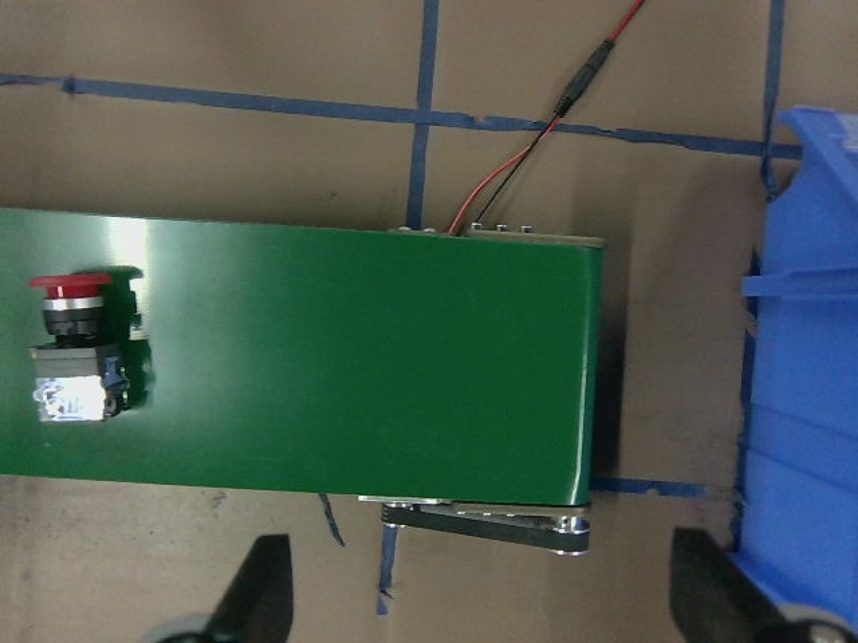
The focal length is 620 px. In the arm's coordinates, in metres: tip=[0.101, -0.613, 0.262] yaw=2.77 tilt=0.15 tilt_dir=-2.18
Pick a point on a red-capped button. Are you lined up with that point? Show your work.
Red-capped button: at (63, 287)
Spot straight below the gripper: (443, 435)
Offset right in the image ≈ -0.201 m
Offset up in the image ≈ 0.087 m
Image right, in the arm's axes = (cos(yaw), sin(yaw)) = (cos(2.77), sin(2.77)) = (-0.932, 0.363)
Image up, in the arm's axes = (-sin(yaw), cos(yaw)) = (-0.363, -0.932)
Move = offset right × image right + offset up × image up = -0.201 × (-0.932, 0.363) + 0.087 × (-0.363, -0.932) = (0.156, -0.154) m
New position = tip + move = (0.101, -0.613) + (0.156, -0.154) = (0.257, -0.767) m
Distance to move = √(0.156² + (-0.154)²) = 0.219 m
Lined up (within 0.02 m)? 0.219 ≥ 0.02, so no
